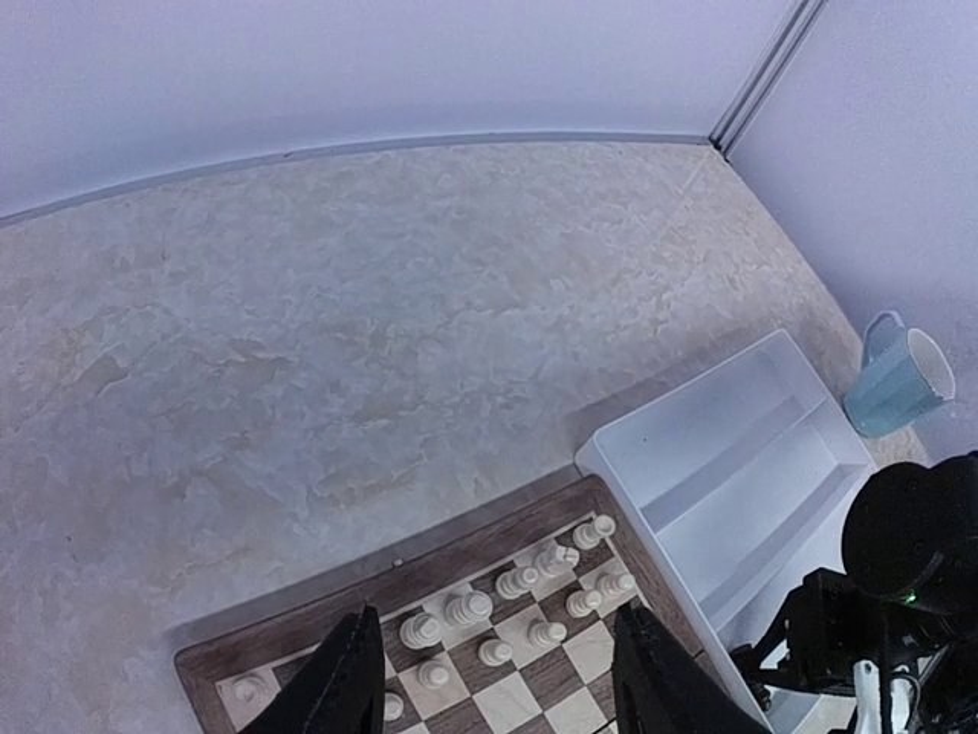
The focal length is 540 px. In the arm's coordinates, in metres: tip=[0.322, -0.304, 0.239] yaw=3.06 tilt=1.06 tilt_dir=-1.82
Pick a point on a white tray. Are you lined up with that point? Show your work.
White tray: pixel (735, 473)
Going straight down, the gripper lands at: (390, 664)
Error right in the image ≈ 0.273 m
Error up in the image ≈ 0.138 m
Image right, in the arm's axes = (cos(yaw), sin(yaw)) = (cos(3.06), sin(3.06)) = (-0.997, 0.082)
Image up, in the arm's axes = (-sin(yaw), cos(yaw)) = (-0.082, -0.997)
Move = error right × image right + error up × image up = 0.273 × (-0.997, 0.082) + 0.138 × (-0.082, -0.997) = (-0.283, -0.115) m
Goal = tip + move = (0.322, -0.304) + (-0.283, -0.115) = (0.039, -0.419) m
Length of the move = √((-0.283)² + (-0.115)²) = 0.305 m
Lined up (within 0.02 m)? 0.305 ≥ 0.02, so no
